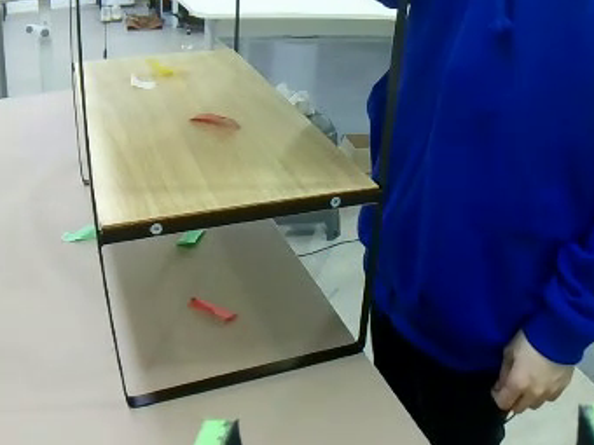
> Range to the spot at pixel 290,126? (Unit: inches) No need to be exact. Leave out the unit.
22
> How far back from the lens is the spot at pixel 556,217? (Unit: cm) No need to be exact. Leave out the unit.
49
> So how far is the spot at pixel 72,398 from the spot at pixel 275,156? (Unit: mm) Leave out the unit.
255
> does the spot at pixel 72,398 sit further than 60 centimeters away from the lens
no
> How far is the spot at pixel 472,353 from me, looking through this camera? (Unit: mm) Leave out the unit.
614
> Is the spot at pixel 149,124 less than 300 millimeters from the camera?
no
